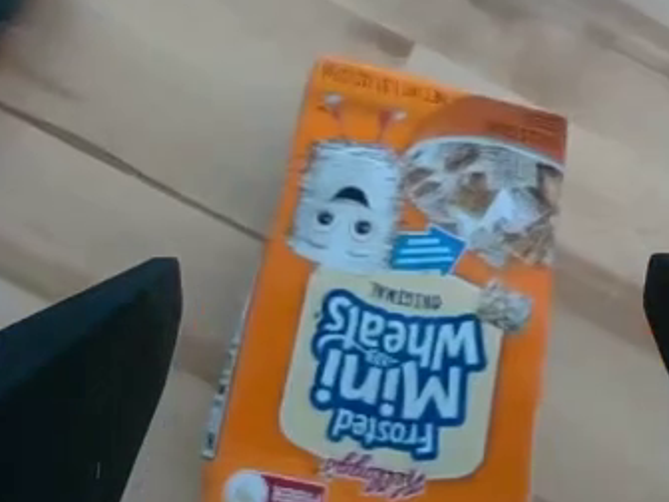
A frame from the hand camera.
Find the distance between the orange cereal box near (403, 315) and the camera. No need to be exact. 16 centimetres
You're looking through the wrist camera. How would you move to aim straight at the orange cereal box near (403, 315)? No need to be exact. Left by 0 centimetres and down by 3 centimetres
